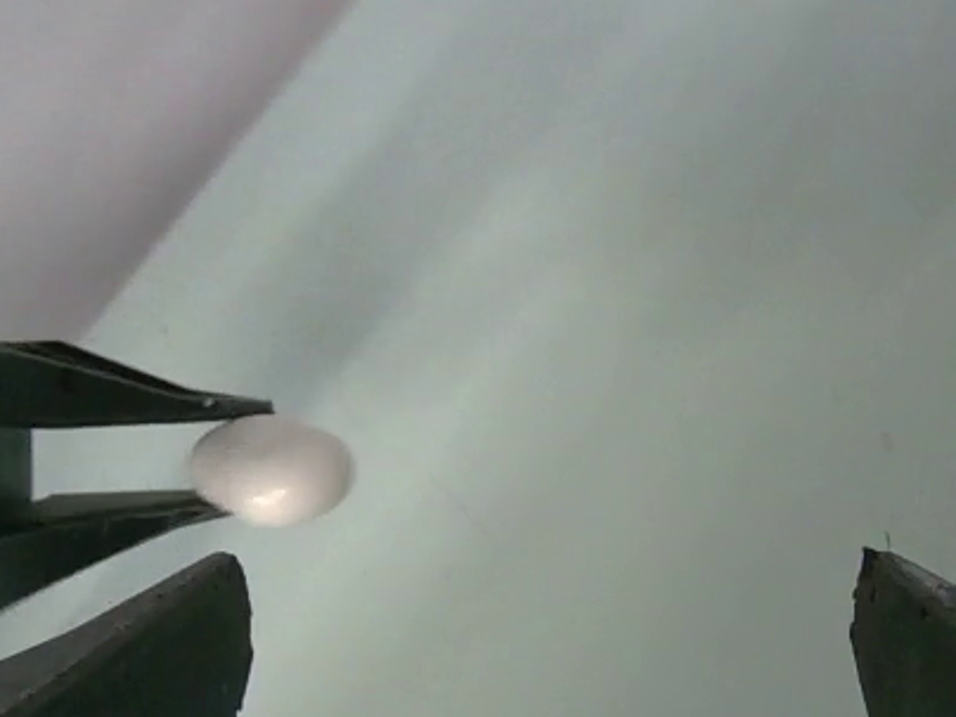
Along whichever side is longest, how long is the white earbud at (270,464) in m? Approx. 0.050 m.
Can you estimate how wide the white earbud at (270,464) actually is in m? Approx. 0.035 m.
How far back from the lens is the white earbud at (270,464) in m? Approx. 0.314 m.
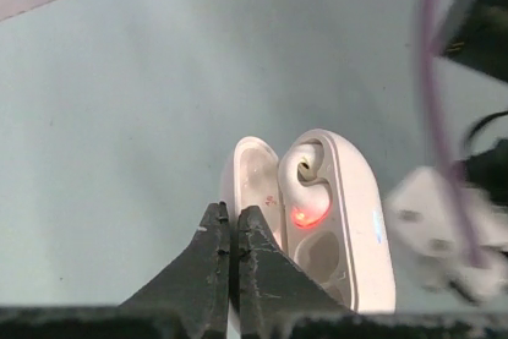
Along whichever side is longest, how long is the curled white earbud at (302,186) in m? Approx. 0.025 m.
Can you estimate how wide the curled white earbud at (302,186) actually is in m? Approx. 0.014 m.
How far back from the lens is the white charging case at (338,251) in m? Approx. 0.143 m.
